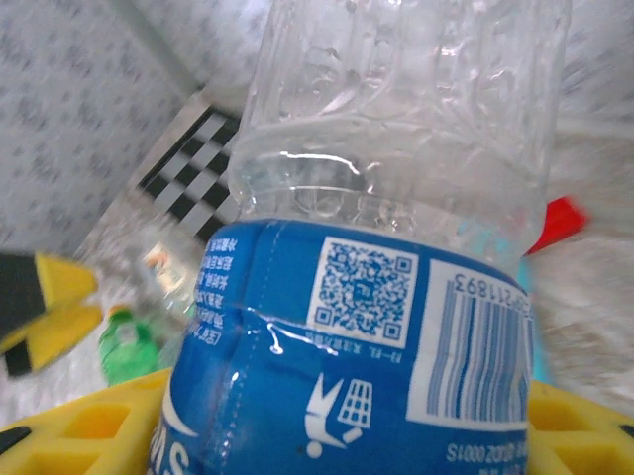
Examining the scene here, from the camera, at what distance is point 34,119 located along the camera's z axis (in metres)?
0.596

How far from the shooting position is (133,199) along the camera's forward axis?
657mm

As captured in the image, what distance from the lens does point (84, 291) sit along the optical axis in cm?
24.1

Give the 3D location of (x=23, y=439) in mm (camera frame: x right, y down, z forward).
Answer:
(-46, 32, 60)

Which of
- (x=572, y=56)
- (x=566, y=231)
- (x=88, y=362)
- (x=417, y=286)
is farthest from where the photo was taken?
(x=88, y=362)

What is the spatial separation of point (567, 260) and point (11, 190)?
2.470 feet

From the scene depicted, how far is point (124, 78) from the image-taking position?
27.09 inches

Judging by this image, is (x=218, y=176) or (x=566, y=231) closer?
(x=566, y=231)

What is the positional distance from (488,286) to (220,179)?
50.3cm

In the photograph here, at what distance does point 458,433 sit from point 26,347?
1.165 feet

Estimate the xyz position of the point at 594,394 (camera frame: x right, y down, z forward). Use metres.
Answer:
(0.215, 0.122, 0.298)

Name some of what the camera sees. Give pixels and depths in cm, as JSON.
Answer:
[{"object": "blue-labelled bottle", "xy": [347, 328], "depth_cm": 5.2}]

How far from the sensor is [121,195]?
677mm

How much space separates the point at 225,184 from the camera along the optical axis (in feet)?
1.708

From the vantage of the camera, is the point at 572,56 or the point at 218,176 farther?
the point at 218,176

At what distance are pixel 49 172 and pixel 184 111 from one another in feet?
0.829

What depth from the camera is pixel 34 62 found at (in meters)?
0.577

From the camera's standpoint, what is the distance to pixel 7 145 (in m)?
0.578
